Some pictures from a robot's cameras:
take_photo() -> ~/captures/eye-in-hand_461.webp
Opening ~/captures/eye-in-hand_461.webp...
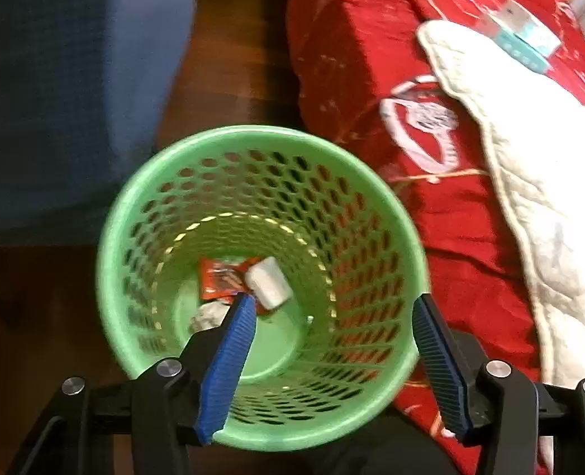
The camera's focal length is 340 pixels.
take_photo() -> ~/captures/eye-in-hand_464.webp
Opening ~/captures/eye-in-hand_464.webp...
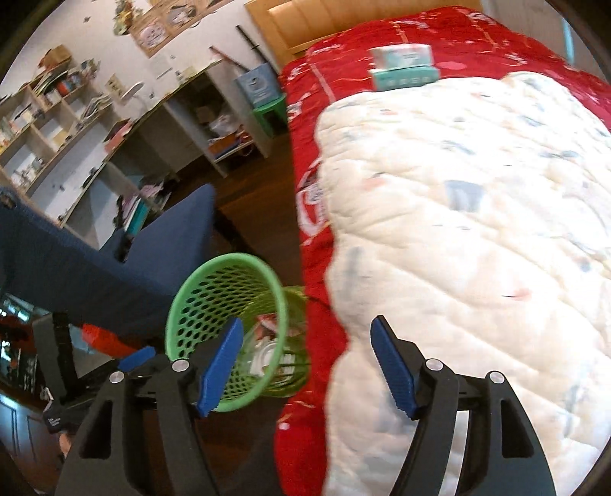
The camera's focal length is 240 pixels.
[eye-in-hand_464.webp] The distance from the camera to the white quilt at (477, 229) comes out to 16.0 cm.
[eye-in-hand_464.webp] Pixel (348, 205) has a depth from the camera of 24.8 cm.
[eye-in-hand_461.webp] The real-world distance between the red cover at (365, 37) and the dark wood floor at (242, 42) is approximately 74.7 cm.
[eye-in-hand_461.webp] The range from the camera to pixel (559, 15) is 106.9 cm.
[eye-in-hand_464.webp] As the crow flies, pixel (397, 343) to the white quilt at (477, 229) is 14.6 cm.
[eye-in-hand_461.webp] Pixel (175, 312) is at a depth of 43.5 cm.
